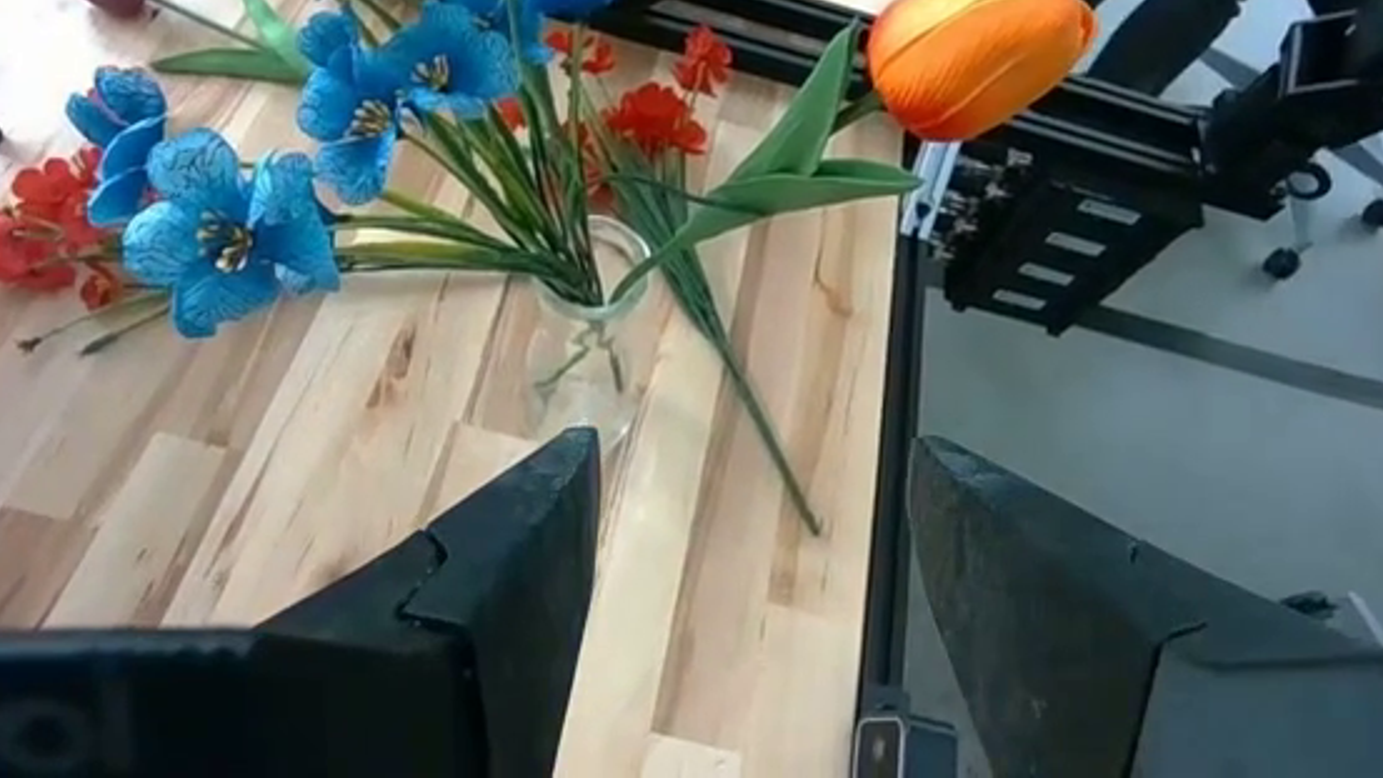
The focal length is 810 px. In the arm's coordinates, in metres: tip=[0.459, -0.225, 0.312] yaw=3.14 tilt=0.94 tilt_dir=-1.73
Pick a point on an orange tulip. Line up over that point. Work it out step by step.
Orange tulip: at (979, 38)
Spot straight below the gripper: (578, 740)
Gap right in the picture ≈ 0.049 m
Gap up in the picture ≈ 0.097 m
Picture right, in the arm's axes = (cos(yaw), sin(yaw)) = (cos(3.14), sin(3.14)) = (-1.000, 0.002)
Picture up, in the arm's axes = (-sin(yaw), cos(yaw)) = (-0.002, -1.000)
Move = gap right × picture right + gap up × picture up = 0.049 × (-1.000, 0.002) + 0.097 × (-0.002, -1.000) = (-0.049, -0.097) m
Target = tip + move = (0.459, -0.225) + (-0.049, -0.097) = (0.410, -0.322) m
Length of the move = √((-0.049)² + (-0.097)²) = 0.109 m
Lined up before the move (within 0.02 m)? 0.109 ≥ 0.02, so no
